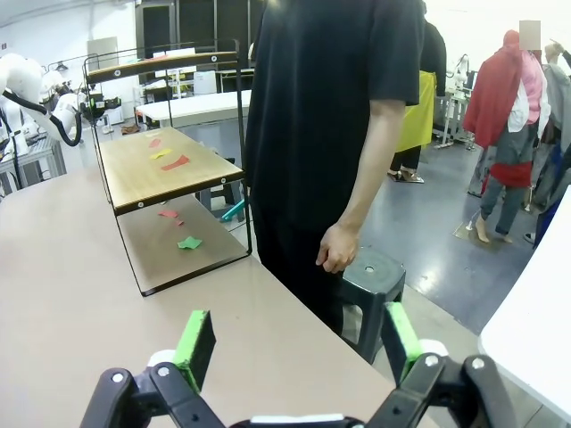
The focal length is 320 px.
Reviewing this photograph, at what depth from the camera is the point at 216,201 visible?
2378 millimetres

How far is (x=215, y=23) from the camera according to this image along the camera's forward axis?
6.97 meters

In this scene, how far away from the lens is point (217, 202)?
237.9 cm

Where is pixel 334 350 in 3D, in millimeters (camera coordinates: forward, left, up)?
(396, -63, -169)

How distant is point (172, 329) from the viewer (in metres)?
0.42

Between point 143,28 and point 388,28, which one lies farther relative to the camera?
point 143,28

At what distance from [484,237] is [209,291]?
219.0 cm

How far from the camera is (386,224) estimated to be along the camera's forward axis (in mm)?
2333

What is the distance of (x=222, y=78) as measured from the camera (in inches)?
236.72

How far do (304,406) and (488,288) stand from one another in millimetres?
1777

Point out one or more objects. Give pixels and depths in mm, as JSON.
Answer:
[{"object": "dark stool", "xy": [370, 268], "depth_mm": 1251}]

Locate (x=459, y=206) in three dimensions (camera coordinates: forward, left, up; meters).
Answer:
(2.558, -1.538, 0.137)

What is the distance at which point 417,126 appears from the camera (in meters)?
2.81

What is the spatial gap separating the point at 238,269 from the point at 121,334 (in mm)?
224

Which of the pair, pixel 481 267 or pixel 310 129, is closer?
pixel 310 129

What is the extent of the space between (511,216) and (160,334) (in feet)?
7.66

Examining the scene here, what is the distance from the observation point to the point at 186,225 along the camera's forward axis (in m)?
0.67
